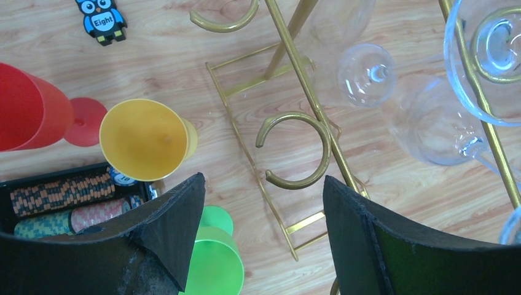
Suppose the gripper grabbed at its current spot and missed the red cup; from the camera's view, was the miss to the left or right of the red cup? Right.
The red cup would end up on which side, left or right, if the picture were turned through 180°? Right.
